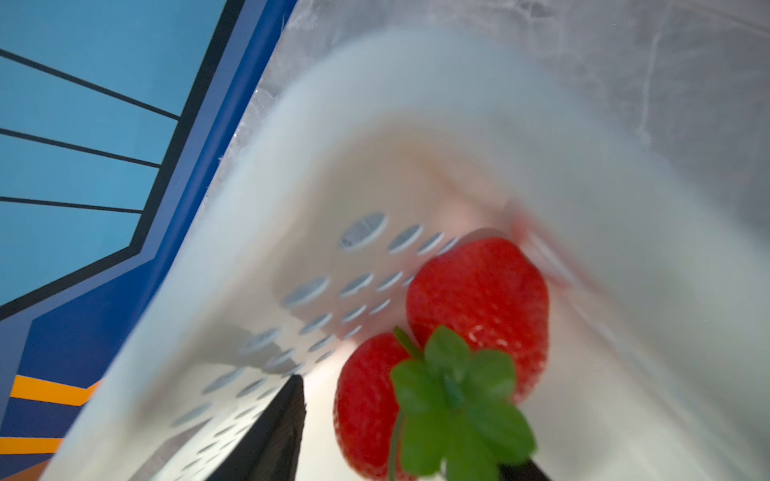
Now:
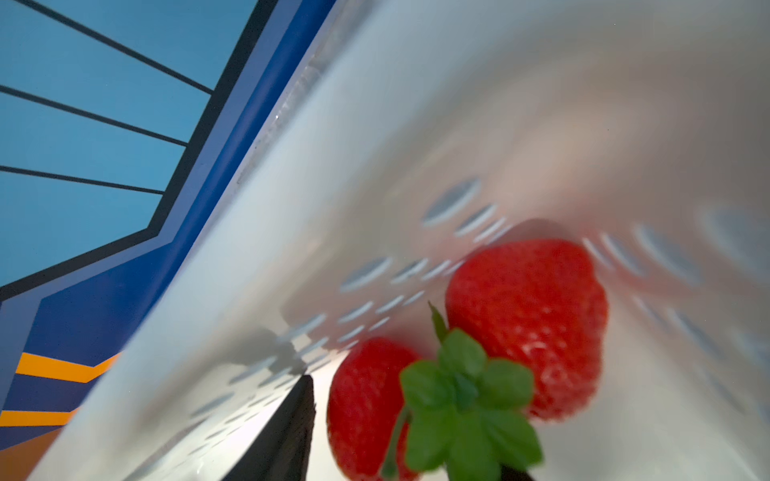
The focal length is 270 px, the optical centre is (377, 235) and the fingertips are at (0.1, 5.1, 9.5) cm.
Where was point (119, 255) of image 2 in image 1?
[106, 272]
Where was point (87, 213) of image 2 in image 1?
[72, 235]
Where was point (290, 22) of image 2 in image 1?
[244, 53]
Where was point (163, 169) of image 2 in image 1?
[140, 190]
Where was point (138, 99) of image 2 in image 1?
[111, 129]
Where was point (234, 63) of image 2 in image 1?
[196, 91]
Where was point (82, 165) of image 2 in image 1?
[63, 191]
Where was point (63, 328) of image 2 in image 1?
[55, 348]
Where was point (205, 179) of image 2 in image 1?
[180, 196]
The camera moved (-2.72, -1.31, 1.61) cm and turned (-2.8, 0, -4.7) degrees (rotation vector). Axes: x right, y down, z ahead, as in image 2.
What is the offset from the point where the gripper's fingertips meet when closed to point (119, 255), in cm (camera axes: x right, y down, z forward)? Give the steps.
Same point in image 1: (106, 272)
Lens distortion: small
Without the rotation = (106, 272) rotated by (2.8, 0, 4.7) degrees = (105, 236)
Shift in y = 236 - 255 = -19 px
Pixels from centre = 236 - 235 = 1 px
Depth = (focal length * move down - pixels from centre * move ahead) / shift = (270 * (-1.31) - 1 * 1.61) / (-19) = (-353.7 - 1.61) / (-19) = -355.31 / (-19) = 18.7 cm
Right of the camera = (x - centre x) * depth / focal length = (119 - 377) * 18.7 / 270 = -17.9 cm
Down from the camera = (y - centre y) * depth / focal length = (255 - 235) * 18.7 / 270 = 1.4 cm
Offset = (right, down, depth) - fingertips = (-17.9, 1.4, 18.7) - (0.1, 5.1, 9.5) = (-18.0, -3.7, 9.2) cm
Between the fingers? no
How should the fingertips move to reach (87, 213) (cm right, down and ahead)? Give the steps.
Same point in image 1: (72, 235)
Lens distortion: small, but non-square pixels can throw off triangulation
Estimated depth ~ 15.8 cm
Right of the camera = (x - centre x) * depth / focal length = (87 - 377) * 15.8 / 270 = -17.0 cm
Down from the camera = (y - centre y) * depth / focal length = (213 - 235) * 15.8 / 270 = -1.3 cm
Offset = (right, down, depth) - fingertips = (-17.0, -1.3, 15.8) - (0.1, 5.1, 9.5) = (-17.1, -6.4, 6.3) cm
Between the fingers? no
